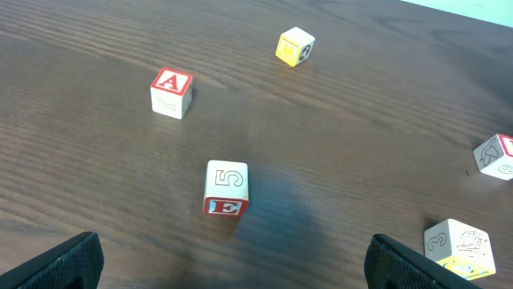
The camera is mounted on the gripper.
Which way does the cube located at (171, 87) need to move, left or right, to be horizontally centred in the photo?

right

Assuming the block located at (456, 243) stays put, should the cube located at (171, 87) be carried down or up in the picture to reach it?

down

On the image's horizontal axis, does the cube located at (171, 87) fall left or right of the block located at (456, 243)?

left

